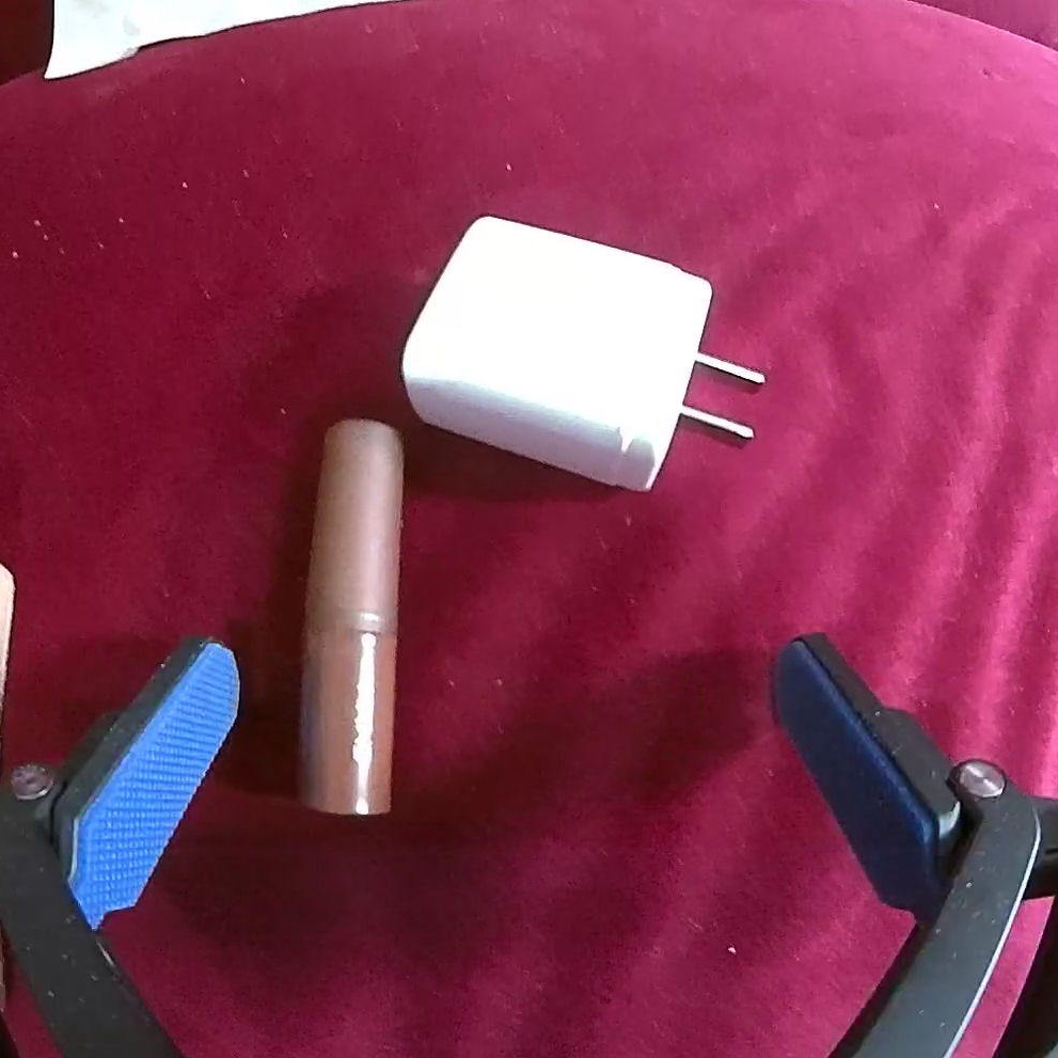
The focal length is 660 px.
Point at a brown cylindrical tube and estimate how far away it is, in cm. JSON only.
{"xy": [359, 511], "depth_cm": 11.9}
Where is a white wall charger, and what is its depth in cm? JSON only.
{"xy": [554, 348], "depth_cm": 11.8}
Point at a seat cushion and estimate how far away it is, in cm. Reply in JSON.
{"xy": [1046, 473], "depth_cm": 12.8}
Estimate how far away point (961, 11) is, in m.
0.263
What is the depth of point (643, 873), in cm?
10.1
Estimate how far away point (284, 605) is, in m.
0.125
